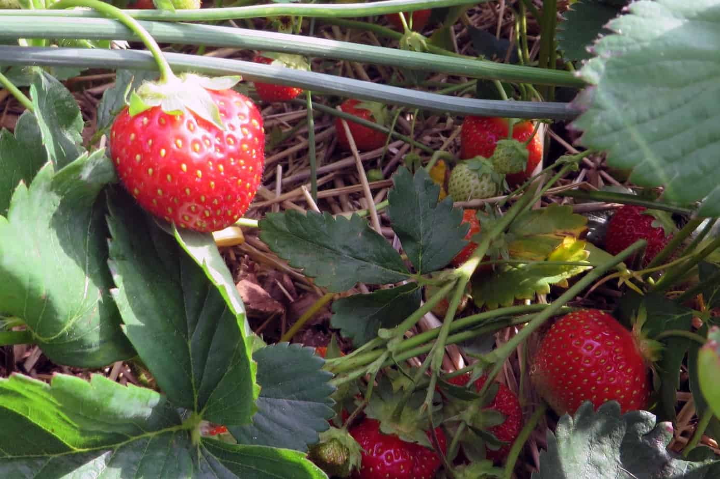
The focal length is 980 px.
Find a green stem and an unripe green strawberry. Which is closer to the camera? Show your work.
Green stem: pixel (552, 311), depth ≈ 27.3 cm
Unripe green strawberry: pixel (474, 180), depth ≈ 31.6 cm
Depths: 27.3 < 31.6
Closer: green stem
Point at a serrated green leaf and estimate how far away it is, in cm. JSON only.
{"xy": [179, 320], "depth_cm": 23.2}
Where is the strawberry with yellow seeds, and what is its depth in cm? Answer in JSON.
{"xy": [191, 150], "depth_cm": 23.1}
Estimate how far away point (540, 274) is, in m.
0.29
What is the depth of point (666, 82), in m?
0.21
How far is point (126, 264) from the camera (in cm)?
22.8
